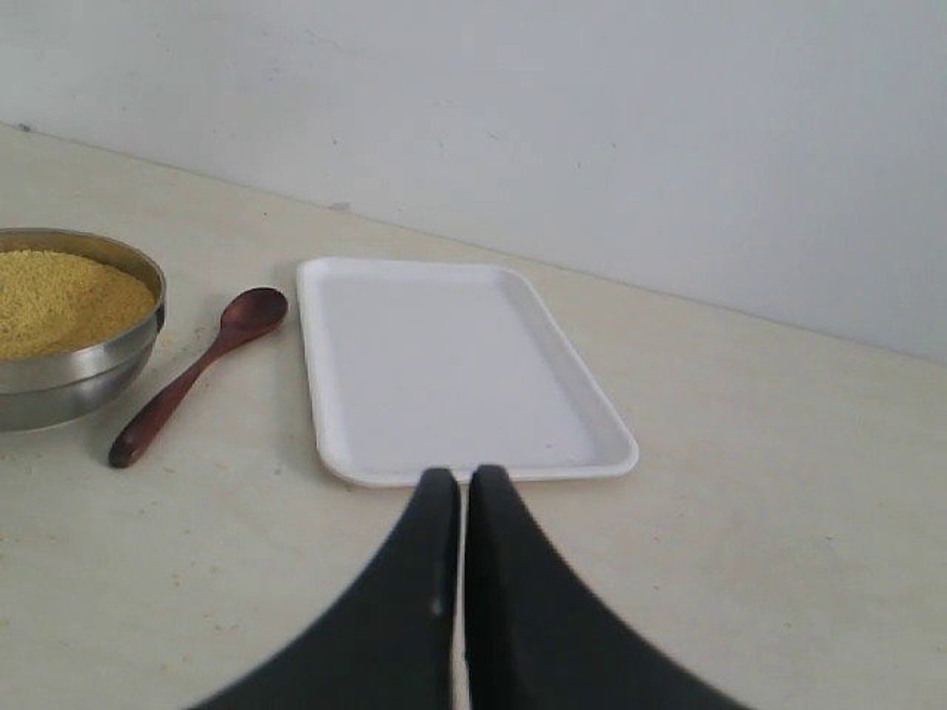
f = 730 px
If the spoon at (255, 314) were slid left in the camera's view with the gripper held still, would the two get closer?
no
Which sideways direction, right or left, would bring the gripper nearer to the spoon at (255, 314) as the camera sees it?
left
